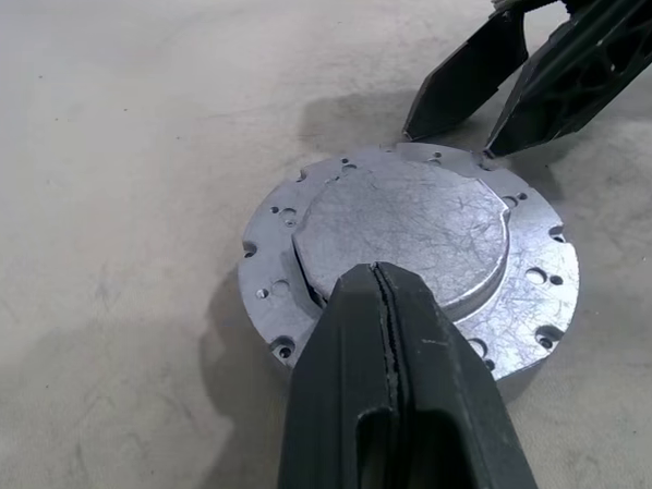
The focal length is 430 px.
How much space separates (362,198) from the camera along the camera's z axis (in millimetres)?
126

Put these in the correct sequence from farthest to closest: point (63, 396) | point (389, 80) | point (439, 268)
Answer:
point (389, 80)
point (63, 396)
point (439, 268)

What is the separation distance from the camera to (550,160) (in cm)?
18.1

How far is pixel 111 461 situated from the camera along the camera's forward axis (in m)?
0.12

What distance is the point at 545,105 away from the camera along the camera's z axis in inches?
5.24

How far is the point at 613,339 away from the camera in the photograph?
13.0 centimetres

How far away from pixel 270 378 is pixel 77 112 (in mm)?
201

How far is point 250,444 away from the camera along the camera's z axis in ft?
0.40

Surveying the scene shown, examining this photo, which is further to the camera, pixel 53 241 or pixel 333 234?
pixel 53 241

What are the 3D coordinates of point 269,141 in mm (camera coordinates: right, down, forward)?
(-27, -50, 207)

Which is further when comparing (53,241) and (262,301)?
(53,241)

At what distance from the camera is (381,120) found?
208mm

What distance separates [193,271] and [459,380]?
12.7cm

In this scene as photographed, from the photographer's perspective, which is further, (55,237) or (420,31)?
(420,31)

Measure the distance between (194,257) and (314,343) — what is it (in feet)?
0.37

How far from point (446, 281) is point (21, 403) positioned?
0.452ft

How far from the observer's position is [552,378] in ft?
0.41

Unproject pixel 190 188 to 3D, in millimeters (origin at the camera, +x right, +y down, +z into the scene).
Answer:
(-61, -25, 193)

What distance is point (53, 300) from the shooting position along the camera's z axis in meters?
0.16

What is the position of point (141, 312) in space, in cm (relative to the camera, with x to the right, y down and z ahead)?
(-6.7, 2.5, 15.6)

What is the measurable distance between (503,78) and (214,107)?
0.15 metres

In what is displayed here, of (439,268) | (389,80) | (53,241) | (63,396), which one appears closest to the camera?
(439,268)
